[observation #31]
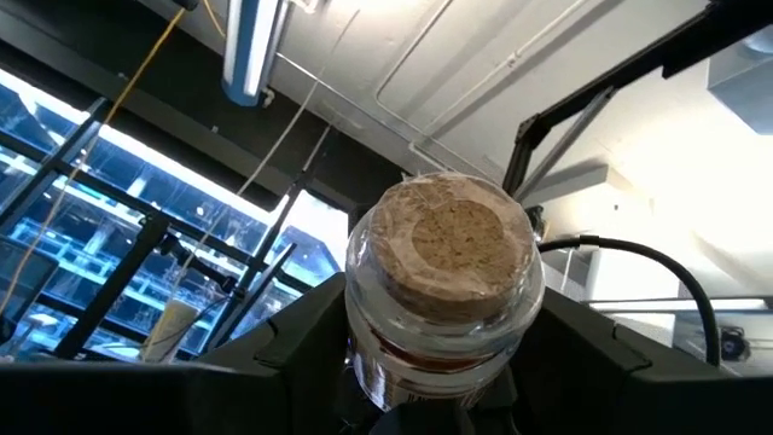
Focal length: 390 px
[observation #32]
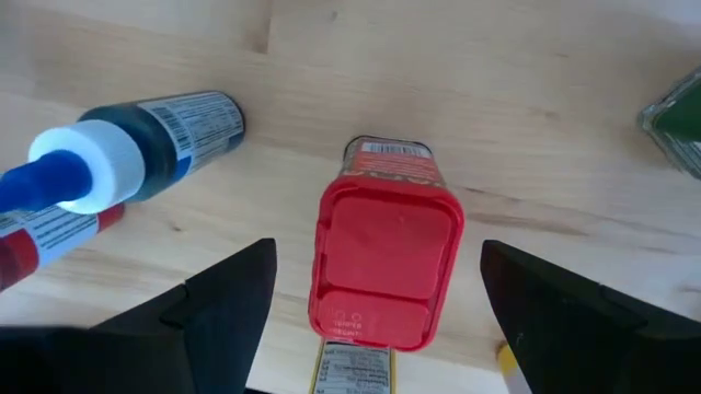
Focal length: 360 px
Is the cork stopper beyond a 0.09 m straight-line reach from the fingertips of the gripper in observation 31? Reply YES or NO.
NO

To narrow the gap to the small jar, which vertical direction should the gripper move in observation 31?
up

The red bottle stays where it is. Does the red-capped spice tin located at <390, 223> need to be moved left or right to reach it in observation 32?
left

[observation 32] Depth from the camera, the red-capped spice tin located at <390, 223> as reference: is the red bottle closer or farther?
farther

